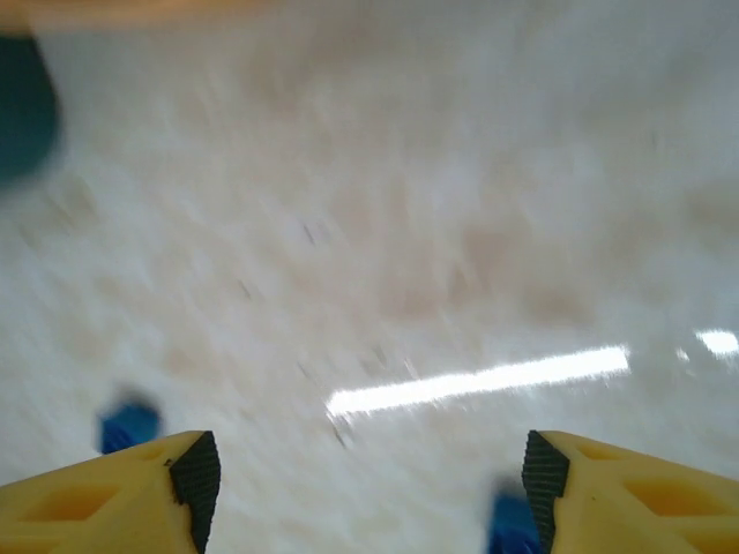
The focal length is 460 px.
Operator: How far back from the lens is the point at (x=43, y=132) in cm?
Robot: 26.1 cm.
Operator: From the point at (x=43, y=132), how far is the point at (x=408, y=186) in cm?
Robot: 21.8 cm.
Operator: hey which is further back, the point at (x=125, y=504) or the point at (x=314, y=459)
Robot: The point at (x=314, y=459).
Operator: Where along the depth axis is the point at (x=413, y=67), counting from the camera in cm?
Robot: 19.3 cm.
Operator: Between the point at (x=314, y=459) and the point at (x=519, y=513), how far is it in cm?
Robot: 11.6 cm.
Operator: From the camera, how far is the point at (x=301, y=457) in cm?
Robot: 27.1 cm.
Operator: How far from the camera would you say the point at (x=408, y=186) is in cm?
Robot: 20.8 cm.
